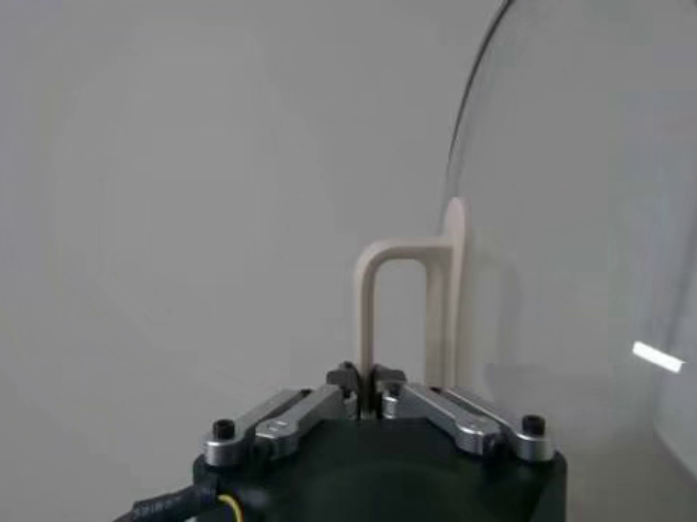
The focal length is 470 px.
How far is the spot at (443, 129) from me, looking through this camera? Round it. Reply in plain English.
Depth: 50 centimetres.
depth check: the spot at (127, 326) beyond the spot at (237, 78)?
Yep.
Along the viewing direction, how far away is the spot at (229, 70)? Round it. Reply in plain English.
Depth: 50 centimetres.
